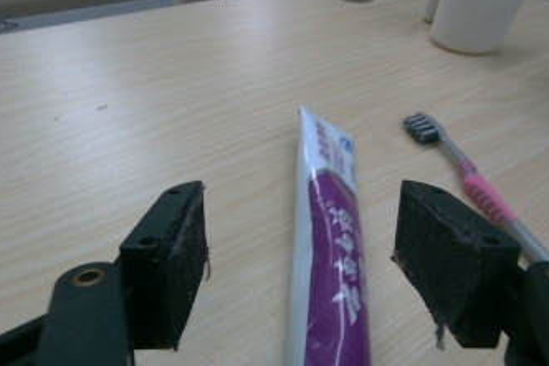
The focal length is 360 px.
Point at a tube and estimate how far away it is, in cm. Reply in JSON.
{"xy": [328, 231], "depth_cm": 16.8}
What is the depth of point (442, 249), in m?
0.08
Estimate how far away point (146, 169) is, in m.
0.24
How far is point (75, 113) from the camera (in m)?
0.30
